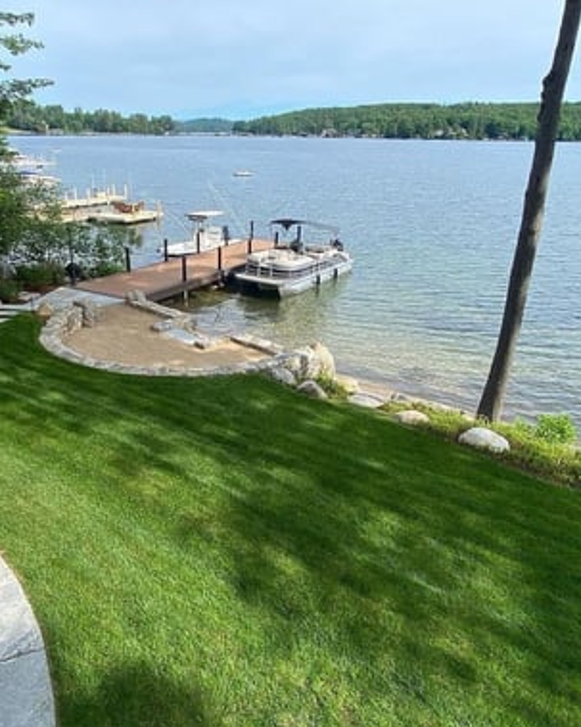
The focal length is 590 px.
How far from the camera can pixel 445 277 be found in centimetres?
2189

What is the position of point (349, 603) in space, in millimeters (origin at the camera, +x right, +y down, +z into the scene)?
(361, 1494, 3581)

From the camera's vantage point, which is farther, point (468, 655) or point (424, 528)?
point (424, 528)

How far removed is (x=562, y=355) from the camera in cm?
1474

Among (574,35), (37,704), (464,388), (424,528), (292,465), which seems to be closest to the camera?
(37,704)

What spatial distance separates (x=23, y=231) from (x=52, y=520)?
10057 millimetres

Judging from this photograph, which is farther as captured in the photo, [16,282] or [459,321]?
[459,321]

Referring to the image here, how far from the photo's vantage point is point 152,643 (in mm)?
3133

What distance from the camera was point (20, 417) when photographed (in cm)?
595

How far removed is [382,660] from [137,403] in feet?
14.4

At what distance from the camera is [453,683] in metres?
3.06

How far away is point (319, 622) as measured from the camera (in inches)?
134

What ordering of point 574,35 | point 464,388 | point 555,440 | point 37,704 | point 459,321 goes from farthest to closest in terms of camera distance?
point 459,321 > point 464,388 > point 555,440 > point 574,35 > point 37,704

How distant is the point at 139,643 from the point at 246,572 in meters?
0.87

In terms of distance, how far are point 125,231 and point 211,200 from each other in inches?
1156

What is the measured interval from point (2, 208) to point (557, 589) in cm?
1150

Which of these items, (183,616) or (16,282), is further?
(16,282)

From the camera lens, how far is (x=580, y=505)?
17.5 ft

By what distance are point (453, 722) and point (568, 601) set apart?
140cm

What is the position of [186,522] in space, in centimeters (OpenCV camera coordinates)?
(-78, 120, 428)

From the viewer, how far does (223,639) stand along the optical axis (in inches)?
126

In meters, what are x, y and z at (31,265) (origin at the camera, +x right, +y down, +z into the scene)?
(-6.31, -2.34, 13.99)

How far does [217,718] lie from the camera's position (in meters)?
2.73
